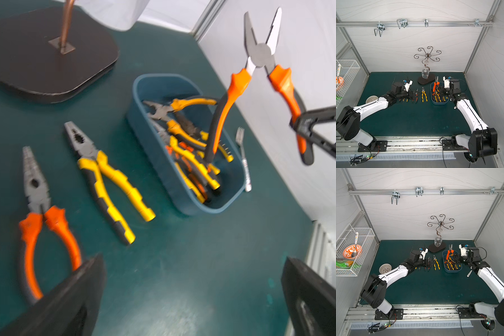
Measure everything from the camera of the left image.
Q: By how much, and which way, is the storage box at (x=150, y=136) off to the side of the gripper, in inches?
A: Left 2.7 inches.
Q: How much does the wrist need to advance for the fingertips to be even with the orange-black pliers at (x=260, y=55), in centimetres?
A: 14.7 centimetres.
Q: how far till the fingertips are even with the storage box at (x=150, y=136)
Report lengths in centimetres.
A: 21.9 centimetres.
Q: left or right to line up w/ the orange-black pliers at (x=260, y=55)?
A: Right.
